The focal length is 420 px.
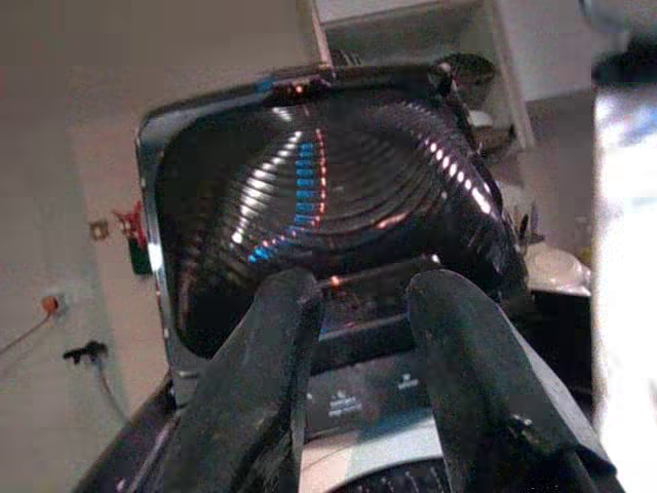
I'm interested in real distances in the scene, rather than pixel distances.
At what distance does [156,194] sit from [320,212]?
0.691 ft

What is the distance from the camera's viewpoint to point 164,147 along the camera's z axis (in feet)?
1.80

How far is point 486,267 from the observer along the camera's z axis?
56.9 centimetres

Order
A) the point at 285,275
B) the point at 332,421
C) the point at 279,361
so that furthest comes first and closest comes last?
the point at 332,421, the point at 285,275, the point at 279,361

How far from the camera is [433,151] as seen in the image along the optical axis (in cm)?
58.3

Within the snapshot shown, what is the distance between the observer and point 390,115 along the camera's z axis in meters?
0.60

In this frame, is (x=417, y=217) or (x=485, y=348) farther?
(x=417, y=217)

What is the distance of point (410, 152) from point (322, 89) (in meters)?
0.15

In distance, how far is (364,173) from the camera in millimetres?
563

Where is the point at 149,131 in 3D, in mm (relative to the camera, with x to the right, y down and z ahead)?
(-235, -150, 539)

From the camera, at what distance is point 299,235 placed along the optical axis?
1.735ft

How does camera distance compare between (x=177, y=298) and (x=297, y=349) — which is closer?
(x=297, y=349)

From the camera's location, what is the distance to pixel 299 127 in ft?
1.86

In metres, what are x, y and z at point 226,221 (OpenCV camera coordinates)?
(-0.130, -0.033, 0.521)

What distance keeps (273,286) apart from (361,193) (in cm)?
47.3

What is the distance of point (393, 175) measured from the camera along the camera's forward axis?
566 mm

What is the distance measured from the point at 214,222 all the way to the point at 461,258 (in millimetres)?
326
